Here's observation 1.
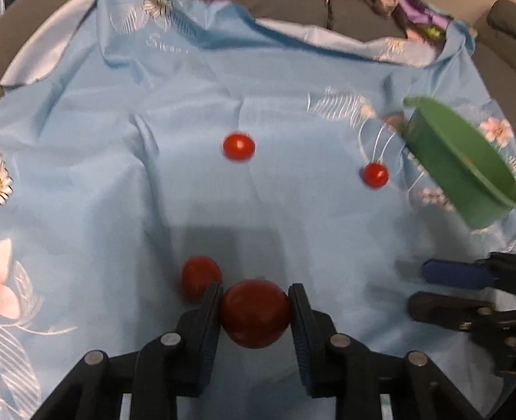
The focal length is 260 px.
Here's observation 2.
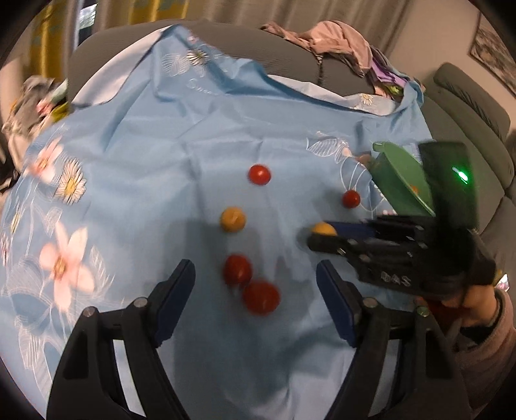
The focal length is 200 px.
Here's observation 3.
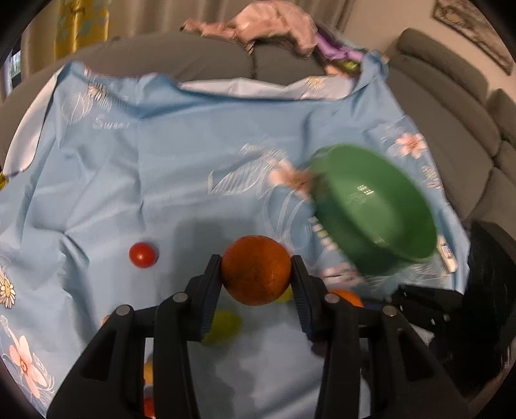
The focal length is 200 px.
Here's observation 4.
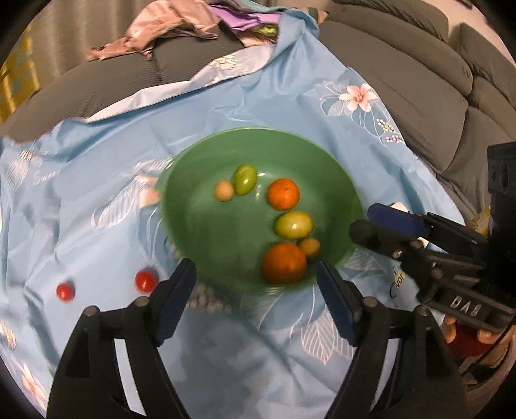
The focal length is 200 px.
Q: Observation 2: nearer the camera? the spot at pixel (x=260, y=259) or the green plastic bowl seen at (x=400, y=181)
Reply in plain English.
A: The spot at pixel (x=260, y=259) is nearer the lens.
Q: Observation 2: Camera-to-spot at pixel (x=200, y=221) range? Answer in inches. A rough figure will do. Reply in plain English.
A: Somewhere near 7 inches.
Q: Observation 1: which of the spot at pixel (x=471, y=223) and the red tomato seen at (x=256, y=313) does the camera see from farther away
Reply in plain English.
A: The spot at pixel (x=471, y=223) lies farther out.
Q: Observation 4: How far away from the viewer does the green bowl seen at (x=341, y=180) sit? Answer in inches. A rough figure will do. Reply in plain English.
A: The camera is 9 inches from the green bowl seen at (x=341, y=180).
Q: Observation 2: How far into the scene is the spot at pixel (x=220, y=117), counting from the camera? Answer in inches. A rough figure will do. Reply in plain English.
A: 11 inches or so.
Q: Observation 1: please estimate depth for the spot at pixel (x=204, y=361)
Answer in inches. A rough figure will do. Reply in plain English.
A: The camera is 3 inches from the spot at pixel (x=204, y=361).
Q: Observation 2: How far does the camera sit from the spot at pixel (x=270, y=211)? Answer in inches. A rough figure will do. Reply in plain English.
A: Somewhere near 9 inches.
